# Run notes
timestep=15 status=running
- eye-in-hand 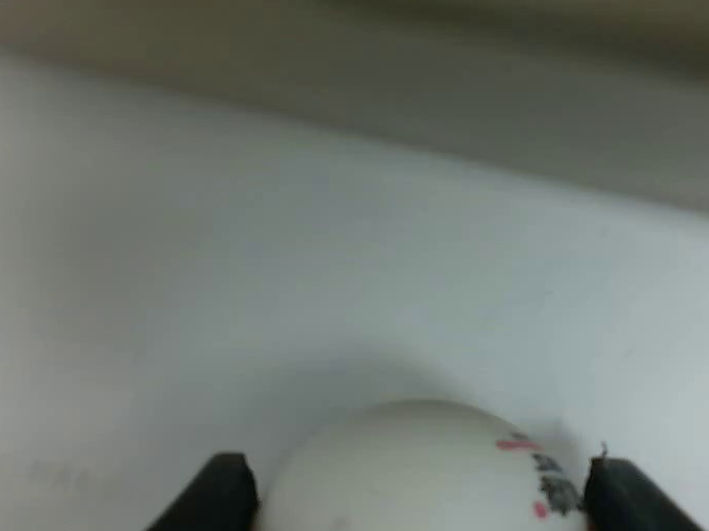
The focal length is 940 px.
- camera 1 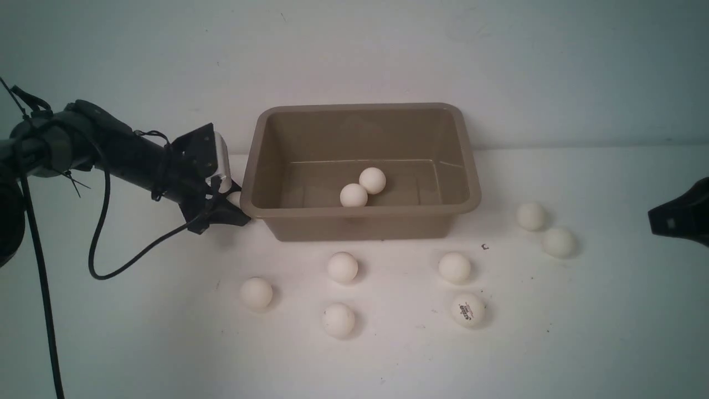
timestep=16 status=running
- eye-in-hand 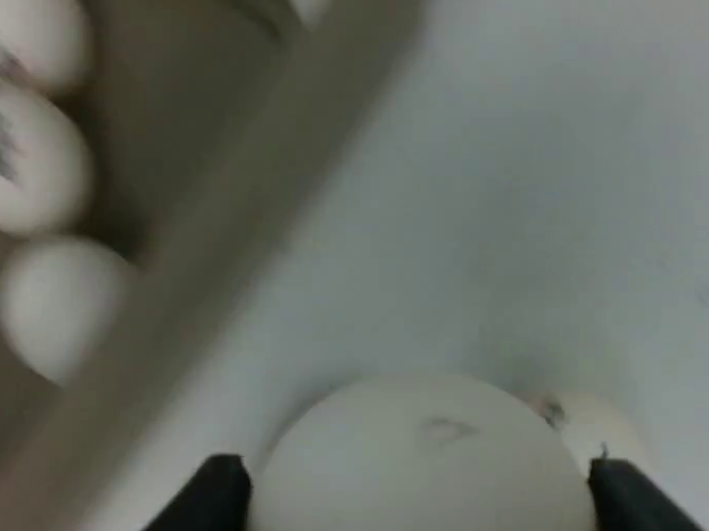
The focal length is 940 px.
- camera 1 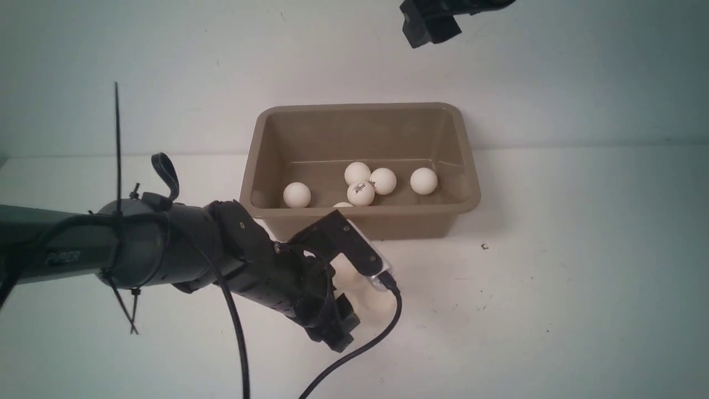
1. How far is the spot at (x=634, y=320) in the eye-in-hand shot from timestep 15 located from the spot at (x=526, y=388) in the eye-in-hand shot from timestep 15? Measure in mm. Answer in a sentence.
The 3D distance between the spot at (x=634, y=320) in the eye-in-hand shot from timestep 15 and the spot at (x=526, y=388) in the eye-in-hand shot from timestep 15 comes to 18 millimeters.
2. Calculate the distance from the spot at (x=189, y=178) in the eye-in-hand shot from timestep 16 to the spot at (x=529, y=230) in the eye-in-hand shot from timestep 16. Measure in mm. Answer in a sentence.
The Euclidean distance from the spot at (x=189, y=178) in the eye-in-hand shot from timestep 16 to the spot at (x=529, y=230) in the eye-in-hand shot from timestep 16 measures 101 millimeters.
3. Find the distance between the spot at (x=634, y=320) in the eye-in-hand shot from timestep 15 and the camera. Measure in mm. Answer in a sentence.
The spot at (x=634, y=320) in the eye-in-hand shot from timestep 15 sits 132 millimeters from the camera.
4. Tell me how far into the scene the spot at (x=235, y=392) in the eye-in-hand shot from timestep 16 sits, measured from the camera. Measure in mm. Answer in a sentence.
Seen from the camera, the spot at (x=235, y=392) in the eye-in-hand shot from timestep 16 lies at a depth of 265 millimeters.
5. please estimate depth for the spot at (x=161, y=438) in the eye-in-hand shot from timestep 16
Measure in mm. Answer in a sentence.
The estimated depth of the spot at (x=161, y=438) in the eye-in-hand shot from timestep 16 from the camera is 264 millimeters.
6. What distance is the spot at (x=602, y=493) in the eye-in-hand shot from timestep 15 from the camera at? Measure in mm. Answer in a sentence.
The estimated depth of the spot at (x=602, y=493) in the eye-in-hand shot from timestep 15 from the camera is 104 millimeters.
